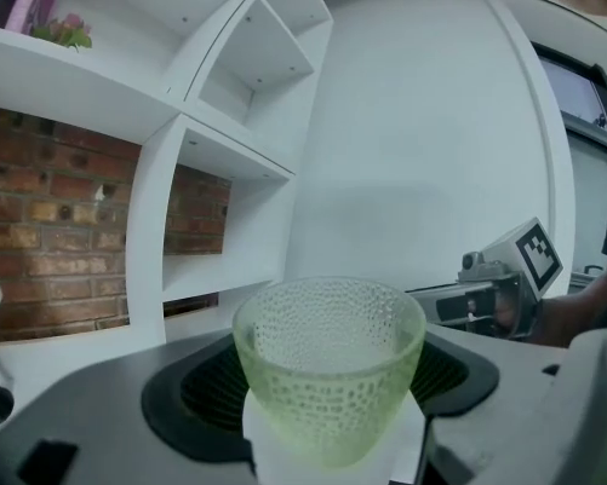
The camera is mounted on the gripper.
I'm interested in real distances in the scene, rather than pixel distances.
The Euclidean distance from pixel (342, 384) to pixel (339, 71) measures 0.91 metres.
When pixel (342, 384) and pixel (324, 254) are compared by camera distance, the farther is pixel (324, 254).
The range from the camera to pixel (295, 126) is 0.43 metres.
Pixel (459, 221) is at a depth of 0.39 metres.
